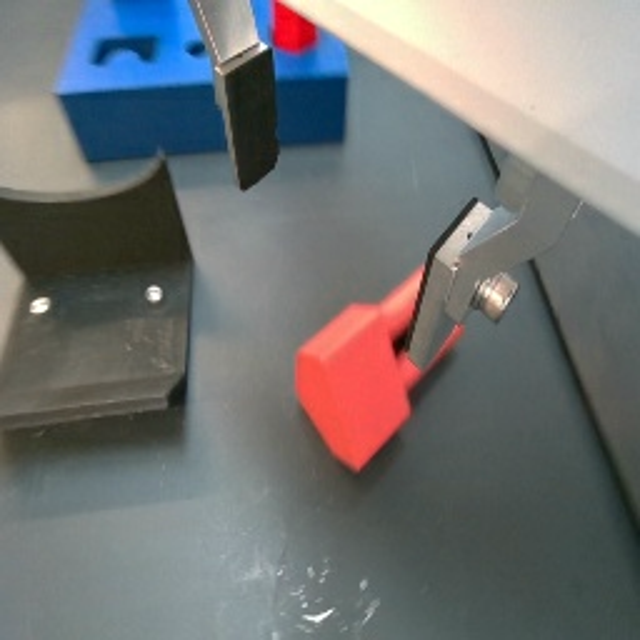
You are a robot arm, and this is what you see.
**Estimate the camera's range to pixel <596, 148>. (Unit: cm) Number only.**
6.0

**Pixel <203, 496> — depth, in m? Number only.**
0.220

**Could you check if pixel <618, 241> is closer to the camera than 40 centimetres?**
Yes

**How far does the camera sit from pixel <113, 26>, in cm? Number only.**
33.5

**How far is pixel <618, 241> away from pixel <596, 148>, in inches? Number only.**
9.3

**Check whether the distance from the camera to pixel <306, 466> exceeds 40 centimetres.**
No

